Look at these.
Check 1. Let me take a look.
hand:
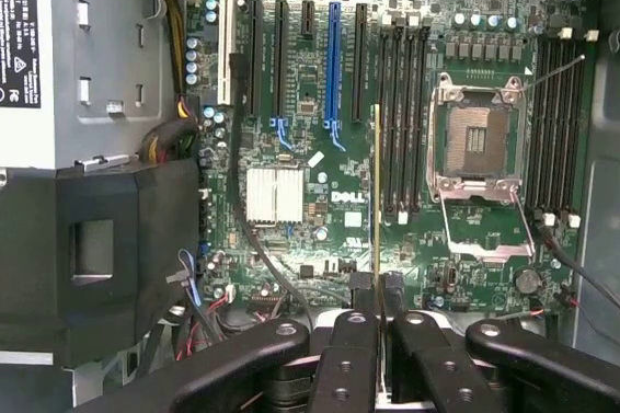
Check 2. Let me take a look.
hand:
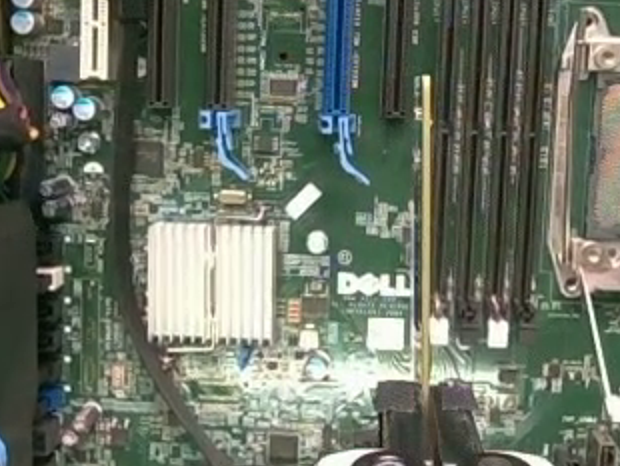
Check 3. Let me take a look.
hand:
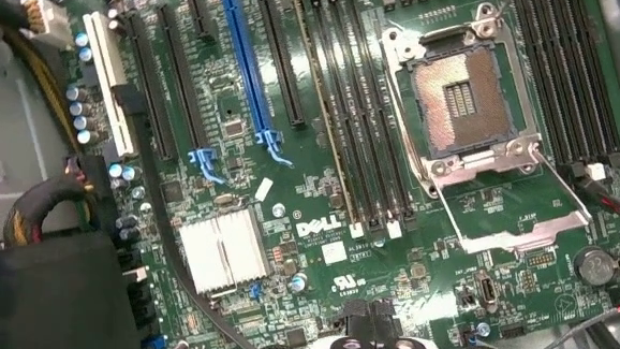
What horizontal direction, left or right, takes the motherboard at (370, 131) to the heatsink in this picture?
left
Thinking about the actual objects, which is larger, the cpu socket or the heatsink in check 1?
cpu socket
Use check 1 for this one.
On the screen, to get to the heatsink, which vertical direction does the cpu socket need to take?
down
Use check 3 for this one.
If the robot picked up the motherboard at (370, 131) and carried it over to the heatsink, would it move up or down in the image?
down
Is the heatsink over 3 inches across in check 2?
no
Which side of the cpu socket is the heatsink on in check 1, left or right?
left
